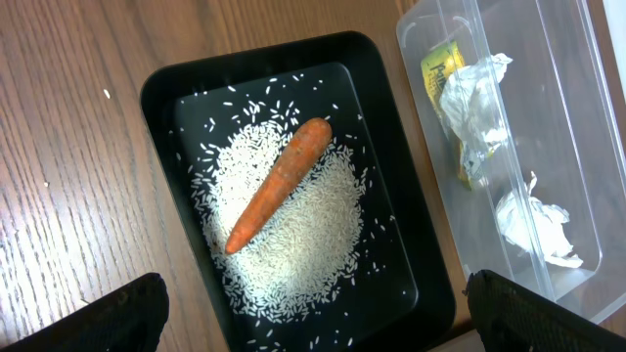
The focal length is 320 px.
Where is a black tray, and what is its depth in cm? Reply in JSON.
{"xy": [398, 302], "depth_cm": 30.4}
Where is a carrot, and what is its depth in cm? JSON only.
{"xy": [309, 142], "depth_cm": 25.3}
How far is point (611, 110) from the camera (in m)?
0.27
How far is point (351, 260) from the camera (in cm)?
28.8
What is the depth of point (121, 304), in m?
0.07
